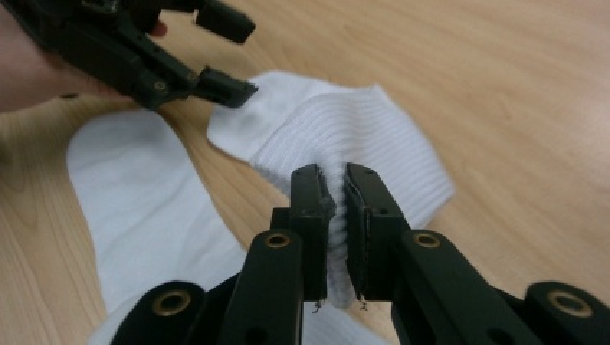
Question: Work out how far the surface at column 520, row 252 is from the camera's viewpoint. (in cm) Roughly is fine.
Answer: 17 cm

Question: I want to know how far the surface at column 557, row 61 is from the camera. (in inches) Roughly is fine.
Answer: 9 in

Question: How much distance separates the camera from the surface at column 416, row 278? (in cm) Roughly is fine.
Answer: 6 cm

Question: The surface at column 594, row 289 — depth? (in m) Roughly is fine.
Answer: 0.15 m

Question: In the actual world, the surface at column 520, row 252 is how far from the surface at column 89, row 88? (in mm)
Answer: 276 mm

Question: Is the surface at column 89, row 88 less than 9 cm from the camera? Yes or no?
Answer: no

